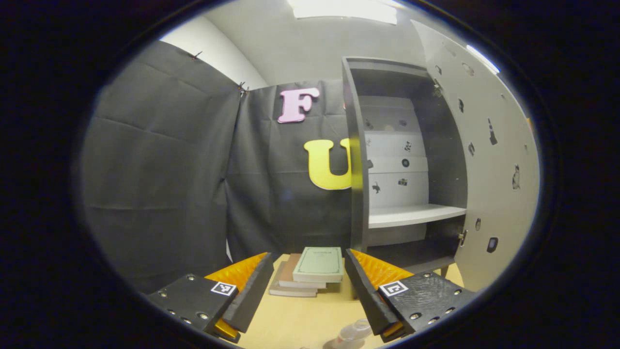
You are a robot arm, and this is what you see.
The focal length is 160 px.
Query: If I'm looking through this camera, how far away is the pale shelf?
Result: Approximately 39.9 centimetres.
